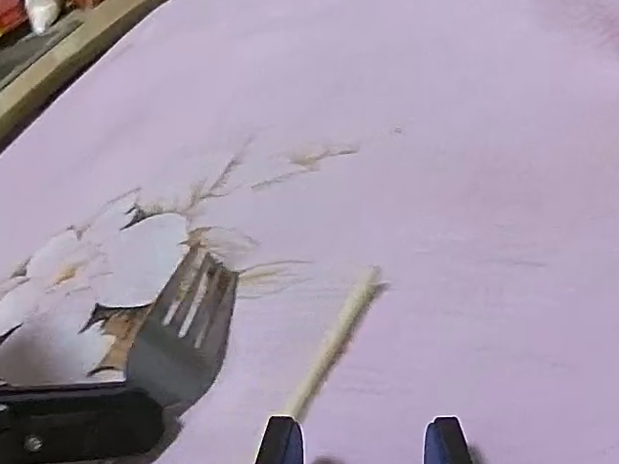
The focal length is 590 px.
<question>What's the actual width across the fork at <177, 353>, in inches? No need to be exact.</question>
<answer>1 in.</answer>
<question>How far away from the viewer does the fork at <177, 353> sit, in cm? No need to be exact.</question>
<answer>16 cm.</answer>
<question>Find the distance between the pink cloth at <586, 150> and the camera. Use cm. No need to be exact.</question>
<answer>19 cm.</answer>
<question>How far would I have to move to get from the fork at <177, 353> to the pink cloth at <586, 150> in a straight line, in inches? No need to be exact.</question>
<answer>6 in.</answer>
